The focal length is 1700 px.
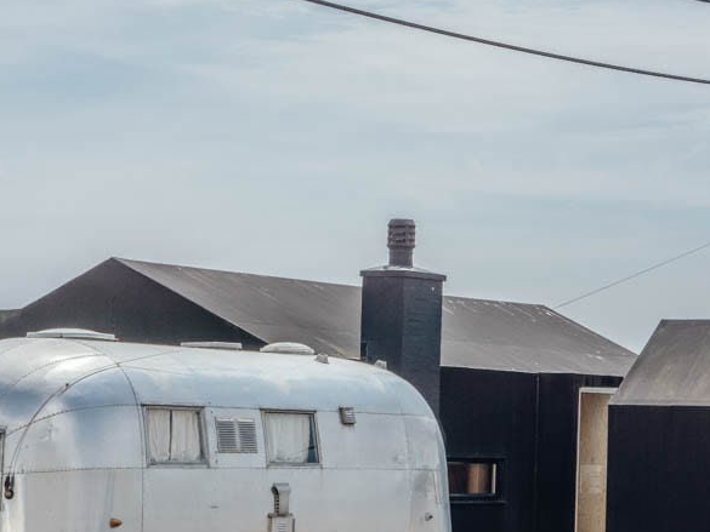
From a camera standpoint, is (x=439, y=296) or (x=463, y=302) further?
(x=463, y=302)

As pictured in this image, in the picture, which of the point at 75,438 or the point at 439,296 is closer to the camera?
the point at 75,438

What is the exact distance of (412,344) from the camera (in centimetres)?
2281

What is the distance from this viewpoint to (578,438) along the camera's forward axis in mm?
25944

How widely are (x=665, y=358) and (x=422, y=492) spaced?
7.77m

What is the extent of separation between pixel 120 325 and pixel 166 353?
8017 millimetres

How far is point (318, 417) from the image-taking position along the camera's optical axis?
17079 mm

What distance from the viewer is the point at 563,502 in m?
25.6

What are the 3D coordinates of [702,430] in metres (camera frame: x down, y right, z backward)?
(2.31, 4.86, -23.63)

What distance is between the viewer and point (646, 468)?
2397 cm

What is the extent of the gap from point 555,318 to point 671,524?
814cm

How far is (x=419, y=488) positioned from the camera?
59.5ft

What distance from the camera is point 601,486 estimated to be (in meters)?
26.2

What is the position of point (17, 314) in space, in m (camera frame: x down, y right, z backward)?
(0.77, -5.33, -26.92)

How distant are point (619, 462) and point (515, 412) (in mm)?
1835

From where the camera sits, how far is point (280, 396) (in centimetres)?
1682

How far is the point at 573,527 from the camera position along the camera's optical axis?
25.7 meters

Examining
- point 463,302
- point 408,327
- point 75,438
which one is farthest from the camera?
point 463,302

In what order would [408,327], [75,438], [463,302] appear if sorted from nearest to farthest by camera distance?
[75,438] < [408,327] < [463,302]

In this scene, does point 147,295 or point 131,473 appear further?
point 147,295

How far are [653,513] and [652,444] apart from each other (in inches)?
38.6

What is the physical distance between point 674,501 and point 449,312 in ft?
20.0

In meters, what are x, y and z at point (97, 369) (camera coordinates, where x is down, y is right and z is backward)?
(0.94, -2.35, -15.54)
